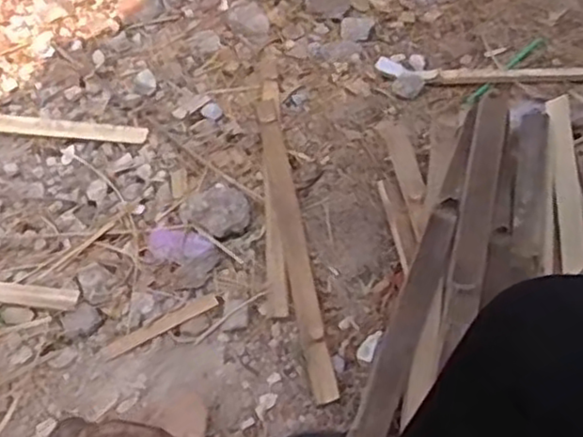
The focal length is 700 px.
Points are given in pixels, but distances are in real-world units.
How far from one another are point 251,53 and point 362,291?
0.491m

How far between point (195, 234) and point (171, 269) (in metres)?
0.065

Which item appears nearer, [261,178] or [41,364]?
[41,364]

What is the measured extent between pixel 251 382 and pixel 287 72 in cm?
55.7

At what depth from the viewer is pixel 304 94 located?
1.194m

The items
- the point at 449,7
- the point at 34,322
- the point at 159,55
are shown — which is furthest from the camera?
the point at 449,7

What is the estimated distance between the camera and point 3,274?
3.113 ft

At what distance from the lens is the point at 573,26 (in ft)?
4.322

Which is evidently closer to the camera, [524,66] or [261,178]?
[261,178]

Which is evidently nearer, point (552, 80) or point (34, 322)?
point (34, 322)

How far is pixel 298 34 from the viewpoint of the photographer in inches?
49.80

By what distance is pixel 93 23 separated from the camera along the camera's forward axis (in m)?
1.241

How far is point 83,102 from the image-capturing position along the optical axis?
1140mm

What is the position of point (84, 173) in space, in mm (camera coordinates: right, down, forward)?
(-320, -70, 1067)

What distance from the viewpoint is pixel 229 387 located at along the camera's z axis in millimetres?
913

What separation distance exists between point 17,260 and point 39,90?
326mm

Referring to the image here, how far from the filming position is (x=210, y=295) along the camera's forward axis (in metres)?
0.968

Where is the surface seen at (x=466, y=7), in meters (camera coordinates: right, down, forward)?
(0.335, -0.403, 1.335)

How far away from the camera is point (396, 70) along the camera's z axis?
1.228 meters

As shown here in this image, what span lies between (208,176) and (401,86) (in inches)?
14.45

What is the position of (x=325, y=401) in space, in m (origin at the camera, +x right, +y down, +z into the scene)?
(0.043, 0.229, 0.887)

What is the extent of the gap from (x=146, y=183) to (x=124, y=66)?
260 mm

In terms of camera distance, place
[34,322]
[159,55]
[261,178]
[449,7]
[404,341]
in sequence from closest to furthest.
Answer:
[404,341]
[34,322]
[261,178]
[159,55]
[449,7]
